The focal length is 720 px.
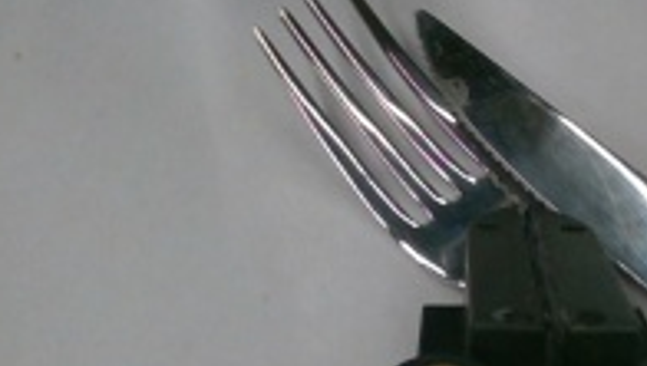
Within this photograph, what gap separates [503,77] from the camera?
5.07 inches

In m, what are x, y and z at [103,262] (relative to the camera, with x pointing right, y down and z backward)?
(-0.036, 0.013, -0.128)

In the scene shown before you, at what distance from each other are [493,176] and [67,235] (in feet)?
0.24

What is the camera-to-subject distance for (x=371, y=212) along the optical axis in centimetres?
12.2

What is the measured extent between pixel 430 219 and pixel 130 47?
0.07 metres

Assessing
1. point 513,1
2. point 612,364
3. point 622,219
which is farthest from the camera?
point 513,1

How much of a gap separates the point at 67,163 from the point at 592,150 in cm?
9.3

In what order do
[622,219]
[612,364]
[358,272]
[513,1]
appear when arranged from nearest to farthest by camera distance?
1. [612,364]
2. [622,219]
3. [358,272]
4. [513,1]

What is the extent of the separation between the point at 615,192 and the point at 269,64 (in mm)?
73

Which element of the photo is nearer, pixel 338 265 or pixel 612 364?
pixel 612 364

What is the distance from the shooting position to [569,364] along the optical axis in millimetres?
66

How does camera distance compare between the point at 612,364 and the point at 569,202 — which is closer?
the point at 612,364

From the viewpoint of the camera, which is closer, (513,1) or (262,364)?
(262,364)

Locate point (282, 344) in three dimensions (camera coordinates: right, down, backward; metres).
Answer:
(-0.006, 0.025, -0.114)

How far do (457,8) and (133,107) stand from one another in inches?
2.56

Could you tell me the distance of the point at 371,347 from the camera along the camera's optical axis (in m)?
0.11

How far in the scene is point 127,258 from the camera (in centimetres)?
12.7

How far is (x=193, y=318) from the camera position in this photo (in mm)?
119

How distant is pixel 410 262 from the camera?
116 millimetres

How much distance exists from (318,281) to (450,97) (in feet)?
0.14

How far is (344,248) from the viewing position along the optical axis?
4.72 inches

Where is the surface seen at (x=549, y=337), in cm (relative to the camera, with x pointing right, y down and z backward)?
(2.2, 1.5, -6.6)

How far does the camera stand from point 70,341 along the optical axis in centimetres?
12.2
